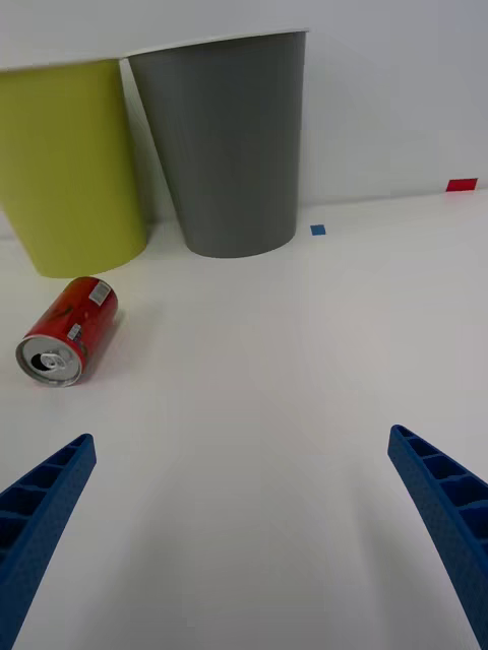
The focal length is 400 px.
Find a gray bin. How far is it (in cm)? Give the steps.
Location: (226, 136)
Edges: (216, 42), (247, 255)
Apparent size = √((247 - 216)² + (255 - 42)²) = 215 px
True size ≈ 22.4 cm
Depth = focal length · true size / apparent size = 400 · 22.4 / 215 = 41.7 cm
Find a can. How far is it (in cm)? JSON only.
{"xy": [63, 341], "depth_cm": 30.5}
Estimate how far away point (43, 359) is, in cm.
31.6
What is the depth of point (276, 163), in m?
0.450
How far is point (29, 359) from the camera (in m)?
0.313
